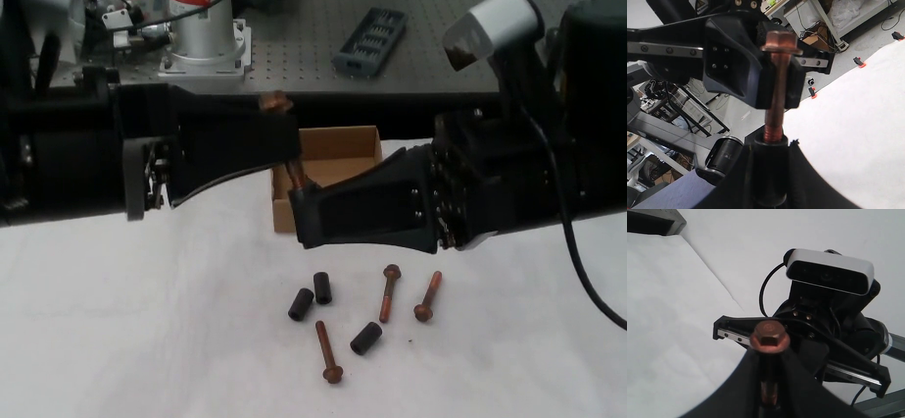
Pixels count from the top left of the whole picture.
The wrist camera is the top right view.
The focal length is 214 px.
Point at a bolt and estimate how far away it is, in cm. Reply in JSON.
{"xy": [776, 86], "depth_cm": 10.0}
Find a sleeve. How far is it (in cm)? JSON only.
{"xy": [771, 174], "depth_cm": 10.1}
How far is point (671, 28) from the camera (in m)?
0.161
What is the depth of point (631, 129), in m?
0.432
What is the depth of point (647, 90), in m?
2.283
